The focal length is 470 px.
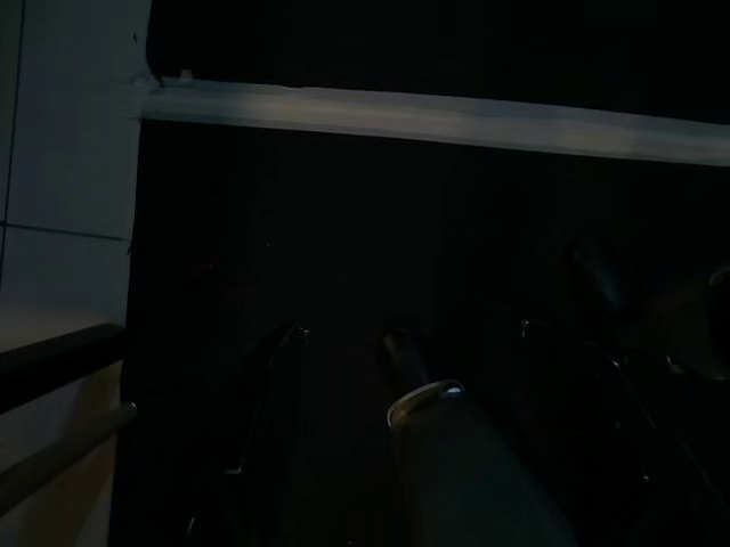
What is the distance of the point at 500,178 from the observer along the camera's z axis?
643 mm

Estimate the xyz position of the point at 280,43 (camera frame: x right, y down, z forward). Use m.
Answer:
(-0.129, -0.325, 0.664)

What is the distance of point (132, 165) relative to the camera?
67.6 centimetres

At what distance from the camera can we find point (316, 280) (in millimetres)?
661

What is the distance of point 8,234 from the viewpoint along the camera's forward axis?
68.8 centimetres

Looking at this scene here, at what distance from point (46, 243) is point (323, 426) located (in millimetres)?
493

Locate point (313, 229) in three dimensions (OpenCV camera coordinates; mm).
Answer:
(-81, -58, 658)

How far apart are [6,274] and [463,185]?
0.686 metres

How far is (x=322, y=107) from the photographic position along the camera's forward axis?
2.154 ft

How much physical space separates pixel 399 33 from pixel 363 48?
5.5 cm

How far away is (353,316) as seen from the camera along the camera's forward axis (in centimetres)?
65.9

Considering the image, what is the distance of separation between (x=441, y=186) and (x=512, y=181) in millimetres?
97

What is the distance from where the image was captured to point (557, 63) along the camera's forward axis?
63.5cm

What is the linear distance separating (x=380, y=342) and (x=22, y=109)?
2.055 feet

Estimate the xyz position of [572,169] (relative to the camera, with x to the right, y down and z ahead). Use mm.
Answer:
(277, -140, 639)

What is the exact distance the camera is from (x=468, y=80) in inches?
25.32

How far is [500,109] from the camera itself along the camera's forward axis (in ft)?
2.101

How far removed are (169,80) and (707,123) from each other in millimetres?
755
